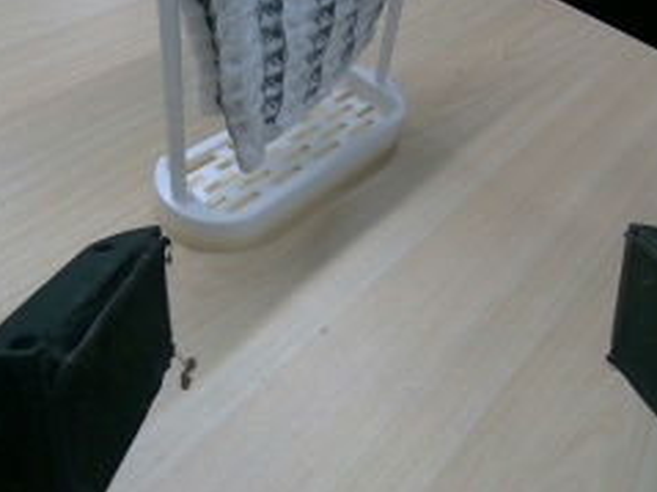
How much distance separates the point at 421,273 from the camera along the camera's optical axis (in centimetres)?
31.2

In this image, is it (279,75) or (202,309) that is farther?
(202,309)

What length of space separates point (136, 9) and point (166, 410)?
0.308 metres

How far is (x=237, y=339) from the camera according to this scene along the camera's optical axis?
0.902 ft

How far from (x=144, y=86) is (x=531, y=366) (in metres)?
0.282

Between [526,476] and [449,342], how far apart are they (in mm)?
67

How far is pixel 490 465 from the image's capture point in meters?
0.251

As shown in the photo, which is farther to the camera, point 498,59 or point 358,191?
point 498,59

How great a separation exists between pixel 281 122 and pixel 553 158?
0.700 ft

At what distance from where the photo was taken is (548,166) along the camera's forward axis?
0.378 m

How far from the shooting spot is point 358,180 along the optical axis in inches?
13.71

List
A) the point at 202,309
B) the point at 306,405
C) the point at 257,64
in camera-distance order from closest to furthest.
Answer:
the point at 257,64
the point at 306,405
the point at 202,309

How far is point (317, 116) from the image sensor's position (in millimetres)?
361

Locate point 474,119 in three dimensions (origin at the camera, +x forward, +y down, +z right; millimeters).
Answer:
(398, -86, 99)

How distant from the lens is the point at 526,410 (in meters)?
0.270

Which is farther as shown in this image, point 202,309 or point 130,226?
point 130,226

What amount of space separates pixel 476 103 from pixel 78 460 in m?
0.387

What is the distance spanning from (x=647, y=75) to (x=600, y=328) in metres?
0.261

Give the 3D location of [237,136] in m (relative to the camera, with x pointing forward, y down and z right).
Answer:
(0.235, -0.044, -0.036)

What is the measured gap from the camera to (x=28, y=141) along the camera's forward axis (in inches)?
13.21

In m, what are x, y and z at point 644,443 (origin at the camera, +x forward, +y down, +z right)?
(0.270, 0.089, 0.143)

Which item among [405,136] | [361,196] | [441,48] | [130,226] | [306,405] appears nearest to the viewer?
[306,405]

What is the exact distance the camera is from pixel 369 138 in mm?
335
